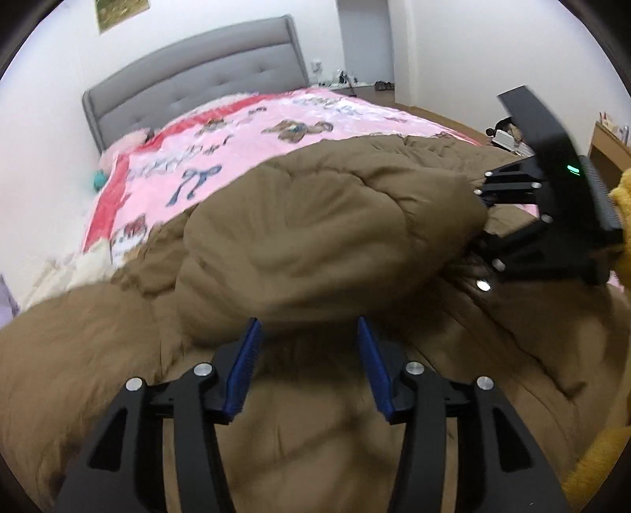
<question>Of the two, the pink blanket at <245, 138> and the spot at <280, 454>, which one is farther back?</question>
<answer>pink blanket at <245, 138></answer>
<question>Please tell me the depth of the spot at <269, 405> as seen from the camera. Answer in cm. Leave out the unit.</question>
<answer>15.0</answer>
<question>What is the depth value of the brown puffer coat at <316, 454>? Answer in cm. Leave out the unit.</question>
<answer>11.9</answer>
